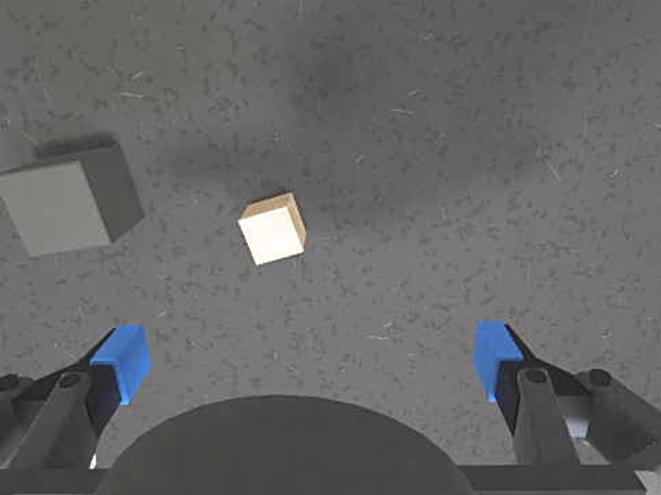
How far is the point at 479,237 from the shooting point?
0.887ft

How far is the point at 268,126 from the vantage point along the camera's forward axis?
9.66 inches

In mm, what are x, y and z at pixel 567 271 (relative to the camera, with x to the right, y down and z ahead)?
(153, 15, 279)

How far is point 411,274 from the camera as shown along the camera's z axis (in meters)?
0.281

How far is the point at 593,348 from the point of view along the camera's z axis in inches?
11.89

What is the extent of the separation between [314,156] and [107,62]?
4.80 inches

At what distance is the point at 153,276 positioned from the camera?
0.936 feet

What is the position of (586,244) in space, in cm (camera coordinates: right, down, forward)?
(16.1, -0.2, 27.1)

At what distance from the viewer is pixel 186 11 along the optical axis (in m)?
0.223

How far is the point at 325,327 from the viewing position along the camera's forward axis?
299 mm

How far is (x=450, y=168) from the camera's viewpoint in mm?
253

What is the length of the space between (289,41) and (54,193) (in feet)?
0.465

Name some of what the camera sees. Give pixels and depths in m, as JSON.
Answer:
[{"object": "cube", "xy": [273, 229], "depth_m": 0.241}]
